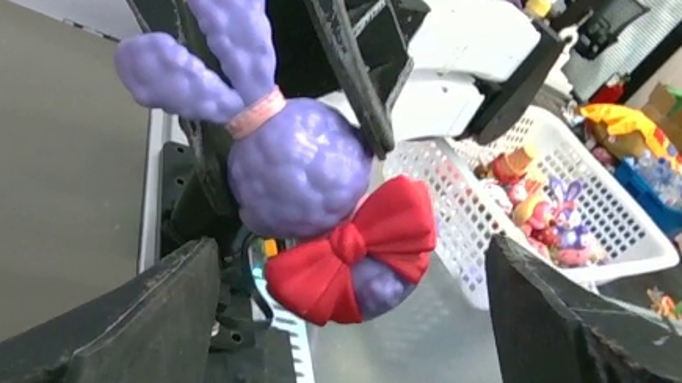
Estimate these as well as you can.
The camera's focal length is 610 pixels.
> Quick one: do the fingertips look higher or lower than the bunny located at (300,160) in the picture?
Lower
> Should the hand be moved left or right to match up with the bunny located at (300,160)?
Left
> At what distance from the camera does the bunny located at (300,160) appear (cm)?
About 13 cm
